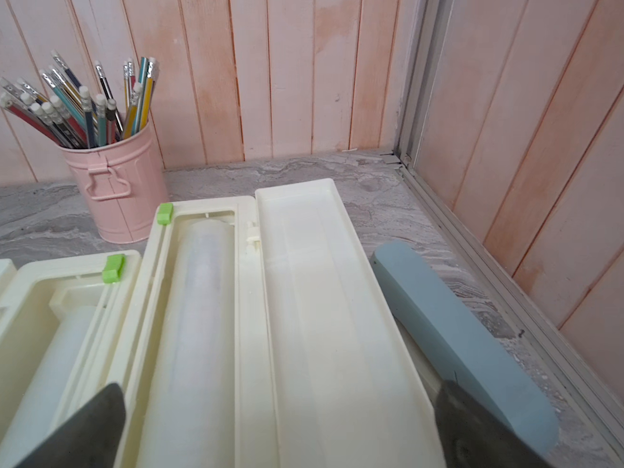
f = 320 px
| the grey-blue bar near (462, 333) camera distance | 21.7 centimetres |
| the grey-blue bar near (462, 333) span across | 4.5 centimetres |
